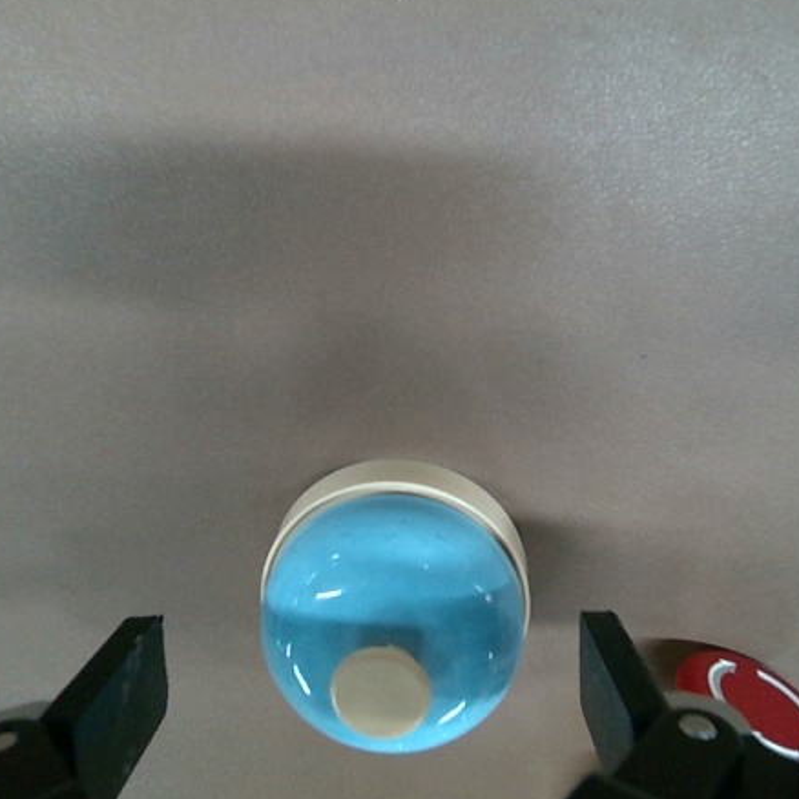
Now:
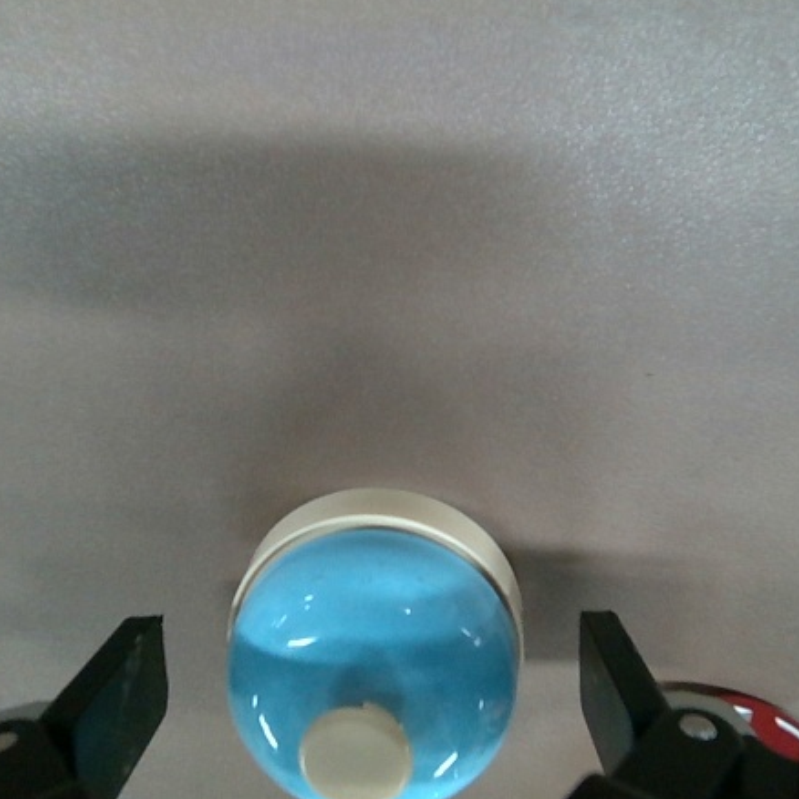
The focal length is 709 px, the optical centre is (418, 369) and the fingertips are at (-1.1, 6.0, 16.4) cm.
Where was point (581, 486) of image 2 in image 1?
[581, 458]
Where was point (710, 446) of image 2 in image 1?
[699, 422]
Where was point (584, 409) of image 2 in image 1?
[585, 387]
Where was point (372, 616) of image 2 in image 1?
[393, 570]
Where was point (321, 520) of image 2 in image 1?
[347, 487]
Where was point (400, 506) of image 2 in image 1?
[419, 474]
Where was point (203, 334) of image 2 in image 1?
[239, 319]
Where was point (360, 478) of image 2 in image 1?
[382, 450]
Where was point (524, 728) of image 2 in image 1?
[527, 685]
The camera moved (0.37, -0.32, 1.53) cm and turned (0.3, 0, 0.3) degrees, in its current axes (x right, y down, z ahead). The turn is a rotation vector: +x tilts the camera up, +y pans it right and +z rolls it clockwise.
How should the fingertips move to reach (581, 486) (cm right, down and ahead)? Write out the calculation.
Same point in image 1: (581, 458)
Lens distortion: small
Without the rotation = (581, 458) rotated by (-0.3, 0, -0.3) degrees = (582, 461)
Parallax in y = 461 - 486 = -25 px
Pixels from centre = 461 - 369 = 92 px
Depth = (focal length * move down - pixels from centre * move ahead) / parallax = (709 * (-0.32) - 92 * 1.53) / (-25) = (-226.88 - 140.76) / (-25) = -367.64 / (-25) = 14.7 cm
Right of the camera = (x - centre x) * depth / focal length = (581 - 418) * 14.7 / 709 = 3.4 cm
Down from the camera = (y - centre y) * depth / focal length = (486 - 369) * 14.7 / 709 = 2.4 cm
From the fingertips = (right, down, depth) - fingertips = (3.4, 2.4, 14.7) - (-1.1, 6.0, 16.4) = (4.5, -3.6, -1.7) cm
Would closing now pinch that exact spot? no
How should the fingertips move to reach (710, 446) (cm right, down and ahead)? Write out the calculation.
Same point in image 1: (699, 422)
Lens distortion: small
Without the rotation = (699, 422) rotated by (-0.3, 0, -0.3) degrees = (699, 424)
Parallax in y = 424 - 446 = -22 px
Pixels from centre = 424 - 369 = 55 px
Depth = (focal length * move down - pixels from centre * move ahead) / parallax = (709 * (-0.32) - 55 * 1.53) / (-22) = (-226.88 - 84.15) / (-22) = -311.03 / (-22) = 14.1 cm
Right of the camera = (x - centre x) * depth / focal length = (710 - 418) * 14.1 / 709 = 5.8 cm
Down from the camera = (y - centre y) * depth / focal length = (446 - 369) * 14.1 / 709 = 1.5 cm
From the fingertips = (right, down, depth) - fingertips = (5.8, 1.5, 14.1) - (-1.1, 6.0, 16.4) = (6.9, -4.5, -2.3) cm
Would closing now pinch that exact spot? no
